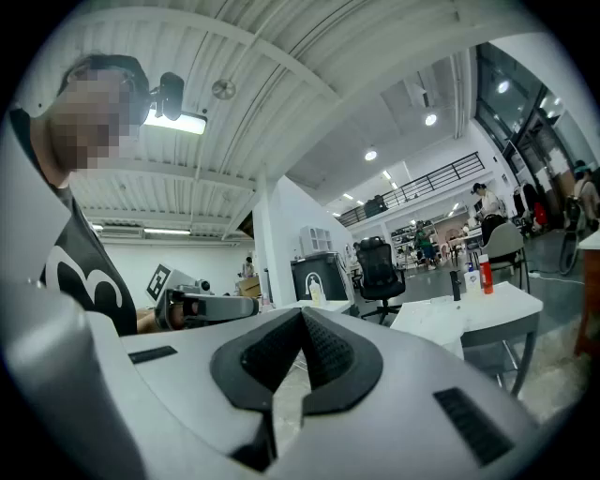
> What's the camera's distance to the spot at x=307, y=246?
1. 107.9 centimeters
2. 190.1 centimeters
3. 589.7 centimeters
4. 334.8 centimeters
4.
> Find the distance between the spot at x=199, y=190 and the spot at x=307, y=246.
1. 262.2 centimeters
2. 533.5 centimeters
1.
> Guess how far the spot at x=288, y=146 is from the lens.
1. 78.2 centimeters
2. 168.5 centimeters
2.
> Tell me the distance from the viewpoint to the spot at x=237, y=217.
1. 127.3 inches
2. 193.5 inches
1.
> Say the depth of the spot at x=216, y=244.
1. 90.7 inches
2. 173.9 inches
2.
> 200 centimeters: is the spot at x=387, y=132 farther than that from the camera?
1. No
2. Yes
2.
